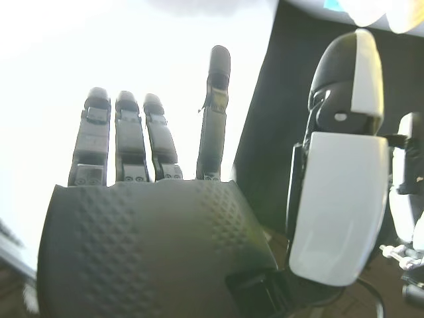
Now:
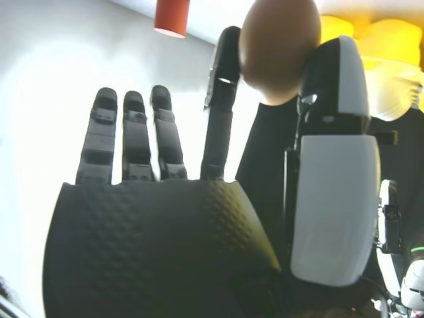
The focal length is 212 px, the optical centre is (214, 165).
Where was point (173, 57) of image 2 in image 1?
out of view
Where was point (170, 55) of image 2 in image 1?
out of view
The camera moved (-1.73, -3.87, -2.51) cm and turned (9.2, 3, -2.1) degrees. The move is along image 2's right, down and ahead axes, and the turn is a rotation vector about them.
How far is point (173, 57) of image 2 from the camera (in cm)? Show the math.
In image 1: out of view, so can't triangulate
Depth by eye ≈ 34.5 cm
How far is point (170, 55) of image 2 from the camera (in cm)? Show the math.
In image 1: out of view, so can't triangulate
Depth by eye ≈ 34.1 cm
